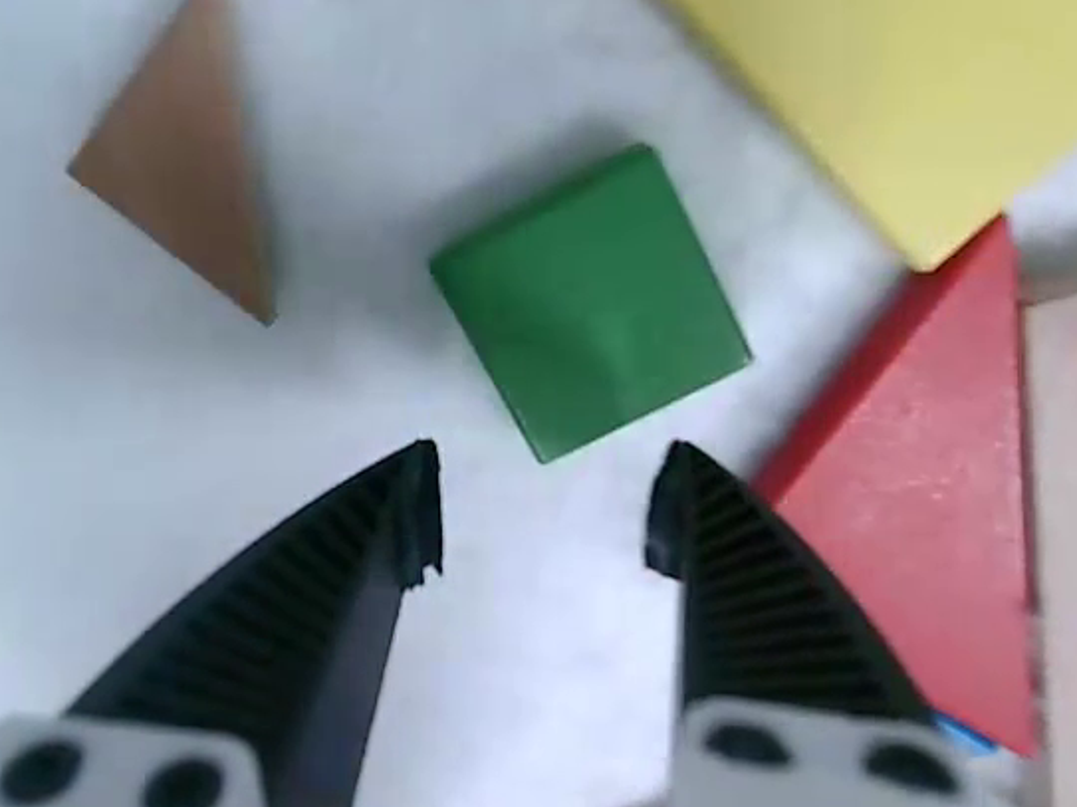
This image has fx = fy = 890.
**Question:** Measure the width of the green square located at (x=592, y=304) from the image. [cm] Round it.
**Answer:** Approx. 4 centimetres.

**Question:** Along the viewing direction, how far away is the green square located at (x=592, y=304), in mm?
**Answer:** Approx. 128 millimetres.

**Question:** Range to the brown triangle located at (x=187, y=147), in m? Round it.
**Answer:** Approx. 0.12 metres.

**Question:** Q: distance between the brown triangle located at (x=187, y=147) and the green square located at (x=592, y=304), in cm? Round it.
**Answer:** Approx. 6 centimetres.

